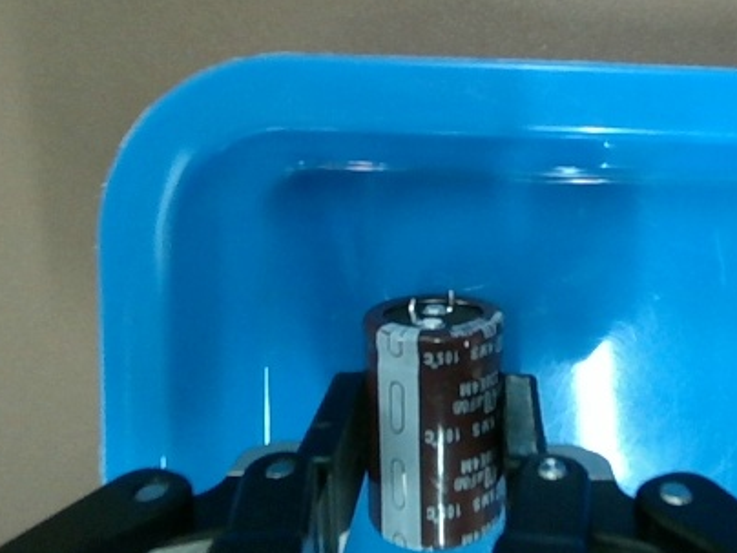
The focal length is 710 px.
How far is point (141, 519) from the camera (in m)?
0.10
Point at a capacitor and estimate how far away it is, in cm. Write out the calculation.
Location: (431, 345)
Endpoints: (434, 296), (434, 548)
Apparent size = 548 - 296 = 252 px
Physical size ≈ 5.1 cm
Depth = focal length · physical size / apparent size = 710 · 5.1 / 252 = 14.4 cm
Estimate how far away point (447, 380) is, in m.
0.14
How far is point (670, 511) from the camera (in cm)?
10.6
